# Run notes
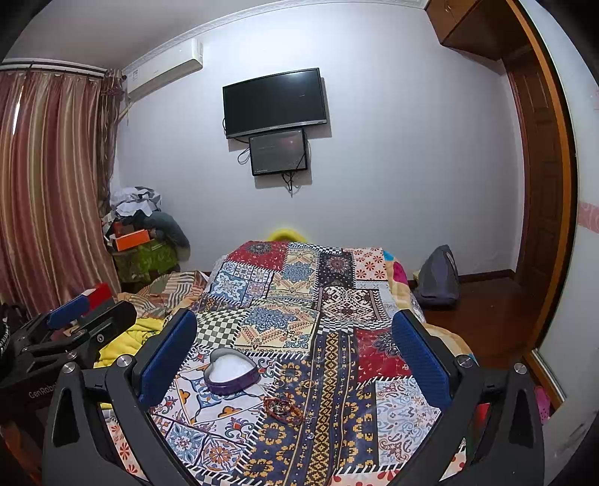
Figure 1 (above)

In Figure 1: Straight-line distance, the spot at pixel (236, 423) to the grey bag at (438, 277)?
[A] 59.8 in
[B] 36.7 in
A
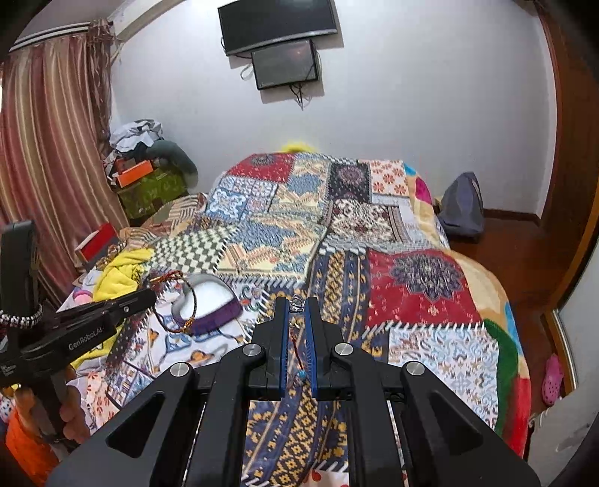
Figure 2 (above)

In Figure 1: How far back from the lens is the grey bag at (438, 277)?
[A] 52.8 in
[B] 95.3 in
A
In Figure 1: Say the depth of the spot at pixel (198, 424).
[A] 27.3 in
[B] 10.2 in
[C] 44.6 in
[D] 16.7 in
B
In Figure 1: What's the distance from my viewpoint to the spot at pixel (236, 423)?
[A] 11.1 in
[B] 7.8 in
A
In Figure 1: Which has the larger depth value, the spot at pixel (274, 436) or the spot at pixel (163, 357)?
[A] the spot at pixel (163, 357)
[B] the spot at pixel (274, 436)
B
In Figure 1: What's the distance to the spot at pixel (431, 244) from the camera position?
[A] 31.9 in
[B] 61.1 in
B
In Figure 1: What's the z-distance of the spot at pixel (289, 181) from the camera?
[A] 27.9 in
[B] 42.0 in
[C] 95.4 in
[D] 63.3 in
D
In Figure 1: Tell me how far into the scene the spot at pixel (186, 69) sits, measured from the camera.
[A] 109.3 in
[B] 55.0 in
B
